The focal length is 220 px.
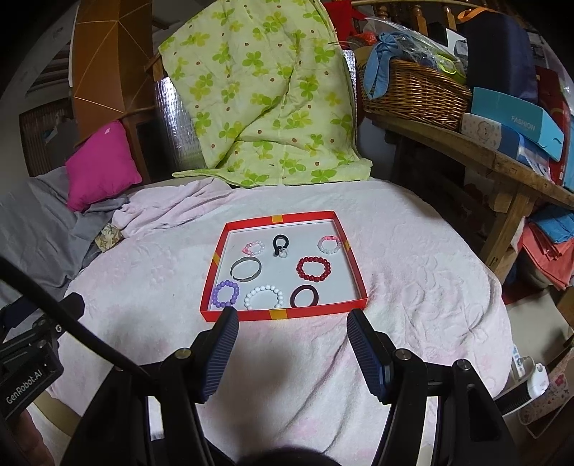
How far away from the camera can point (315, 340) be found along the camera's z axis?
302mm

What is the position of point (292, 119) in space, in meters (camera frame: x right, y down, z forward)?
(0.009, -0.593, 0.855)

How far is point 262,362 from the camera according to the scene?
28.3 cm

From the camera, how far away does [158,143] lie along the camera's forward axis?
3.022 feet

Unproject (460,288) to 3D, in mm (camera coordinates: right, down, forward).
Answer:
(335, 71, 337)

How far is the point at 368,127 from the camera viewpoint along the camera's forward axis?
3.138ft

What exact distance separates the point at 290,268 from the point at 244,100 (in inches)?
31.50

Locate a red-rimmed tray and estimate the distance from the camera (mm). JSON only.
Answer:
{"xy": [353, 265], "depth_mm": 386}

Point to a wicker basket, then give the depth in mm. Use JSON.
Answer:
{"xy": [413, 93], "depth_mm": 489}

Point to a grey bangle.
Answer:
(246, 270)

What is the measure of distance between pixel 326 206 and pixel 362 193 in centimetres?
15.7

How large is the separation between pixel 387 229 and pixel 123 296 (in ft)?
2.146

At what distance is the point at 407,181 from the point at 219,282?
44.13 inches

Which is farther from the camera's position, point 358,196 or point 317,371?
point 358,196

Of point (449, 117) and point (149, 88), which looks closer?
point (449, 117)

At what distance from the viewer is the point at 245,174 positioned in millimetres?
836

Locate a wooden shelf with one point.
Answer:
[477, 151]

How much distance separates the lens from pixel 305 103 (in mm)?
835

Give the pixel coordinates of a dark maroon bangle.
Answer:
[305, 296]

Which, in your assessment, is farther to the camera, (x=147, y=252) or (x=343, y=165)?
(x=343, y=165)

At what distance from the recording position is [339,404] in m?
0.228

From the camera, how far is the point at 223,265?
441mm
